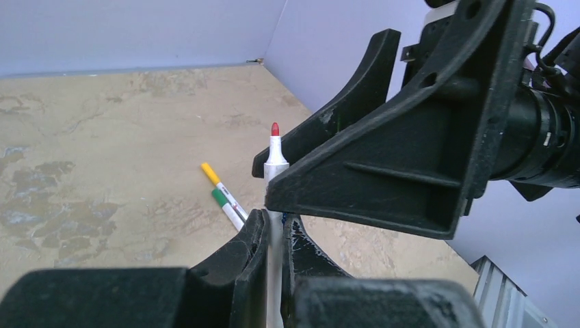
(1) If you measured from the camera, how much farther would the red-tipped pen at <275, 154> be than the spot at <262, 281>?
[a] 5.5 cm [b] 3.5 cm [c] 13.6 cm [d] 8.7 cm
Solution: a
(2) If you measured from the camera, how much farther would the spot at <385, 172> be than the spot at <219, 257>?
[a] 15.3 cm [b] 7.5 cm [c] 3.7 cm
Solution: c
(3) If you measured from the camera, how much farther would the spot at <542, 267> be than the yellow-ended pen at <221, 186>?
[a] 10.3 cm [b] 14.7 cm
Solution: a
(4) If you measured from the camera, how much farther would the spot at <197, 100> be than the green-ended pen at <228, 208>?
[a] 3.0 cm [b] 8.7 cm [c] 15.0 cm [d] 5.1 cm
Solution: c
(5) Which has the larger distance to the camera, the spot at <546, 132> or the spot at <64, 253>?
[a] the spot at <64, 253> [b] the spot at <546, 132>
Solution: a
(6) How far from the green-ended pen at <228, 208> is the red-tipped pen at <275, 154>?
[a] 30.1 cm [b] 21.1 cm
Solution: a
